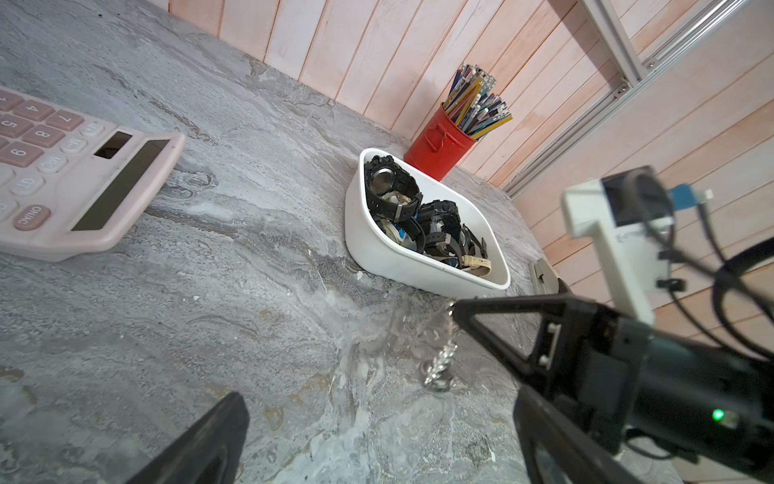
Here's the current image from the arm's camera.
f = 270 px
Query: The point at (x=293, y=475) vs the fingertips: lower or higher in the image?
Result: In the image, the point at (x=293, y=475) appears lower than the fingertips.
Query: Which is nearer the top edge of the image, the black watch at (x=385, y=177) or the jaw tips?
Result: The black watch at (x=385, y=177) is closer to the top edge than the jaw tips.
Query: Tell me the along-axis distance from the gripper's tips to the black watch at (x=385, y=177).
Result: Along the tool axis, the black watch at (x=385, y=177) sits beyond the tool tip by 0.274 m.
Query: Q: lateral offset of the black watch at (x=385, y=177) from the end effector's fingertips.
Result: In the left-right direction, the black watch at (x=385, y=177) is displaced from the claw by 0.007 m right.
